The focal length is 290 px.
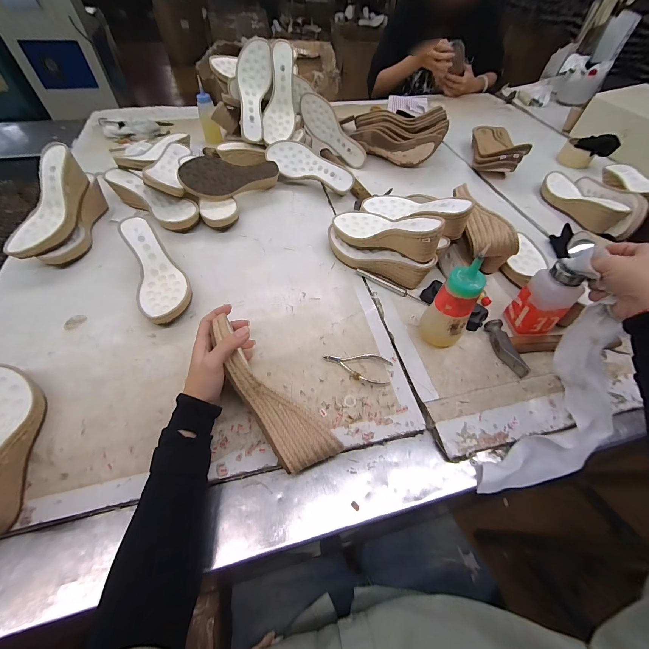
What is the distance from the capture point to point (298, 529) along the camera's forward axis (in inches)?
12.99

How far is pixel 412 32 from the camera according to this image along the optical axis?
3.687 ft

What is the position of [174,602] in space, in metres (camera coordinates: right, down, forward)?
(-0.139, 0.258, 0.267)

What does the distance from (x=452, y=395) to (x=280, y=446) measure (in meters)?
0.25

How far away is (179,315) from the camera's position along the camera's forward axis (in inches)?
18.53

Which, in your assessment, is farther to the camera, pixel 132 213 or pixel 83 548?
pixel 132 213

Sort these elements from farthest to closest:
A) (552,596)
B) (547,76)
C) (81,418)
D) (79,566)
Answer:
(547,76) > (552,596) > (81,418) > (79,566)

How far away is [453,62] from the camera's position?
1.04m

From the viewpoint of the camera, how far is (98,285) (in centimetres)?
52.2

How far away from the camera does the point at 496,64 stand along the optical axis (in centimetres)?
119.1

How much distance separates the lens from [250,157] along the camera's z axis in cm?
71.1

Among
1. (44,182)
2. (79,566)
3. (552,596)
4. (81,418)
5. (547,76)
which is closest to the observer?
(79,566)

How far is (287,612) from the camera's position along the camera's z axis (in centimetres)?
39.9

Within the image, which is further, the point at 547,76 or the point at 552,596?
the point at 547,76

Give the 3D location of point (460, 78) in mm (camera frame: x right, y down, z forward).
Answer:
(522, -942, 1104)

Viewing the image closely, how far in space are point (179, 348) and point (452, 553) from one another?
0.53 m

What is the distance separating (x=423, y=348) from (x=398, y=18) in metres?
1.41

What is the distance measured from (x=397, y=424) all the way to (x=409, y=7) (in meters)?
1.52

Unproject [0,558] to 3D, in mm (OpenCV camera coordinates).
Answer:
(-343, 248, 306)

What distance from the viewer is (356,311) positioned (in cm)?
50.1

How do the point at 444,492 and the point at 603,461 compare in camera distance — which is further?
the point at 603,461

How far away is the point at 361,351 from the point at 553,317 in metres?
0.30

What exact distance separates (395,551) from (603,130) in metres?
1.24
